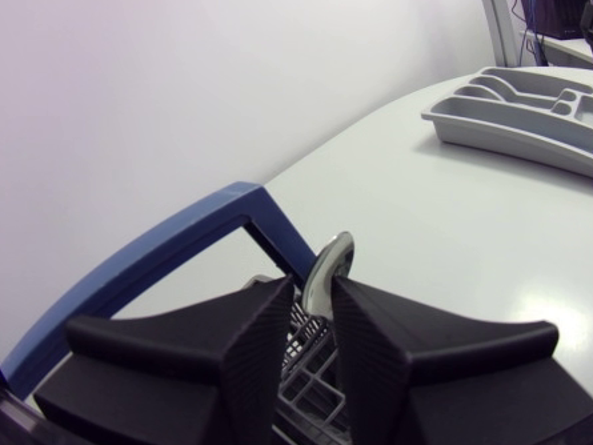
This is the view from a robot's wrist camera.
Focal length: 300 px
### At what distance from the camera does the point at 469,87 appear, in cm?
45.6

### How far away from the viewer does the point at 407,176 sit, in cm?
42.2

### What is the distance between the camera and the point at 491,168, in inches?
13.8

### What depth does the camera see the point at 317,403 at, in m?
0.120

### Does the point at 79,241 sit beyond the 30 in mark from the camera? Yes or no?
No

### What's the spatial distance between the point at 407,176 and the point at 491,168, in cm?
12.7

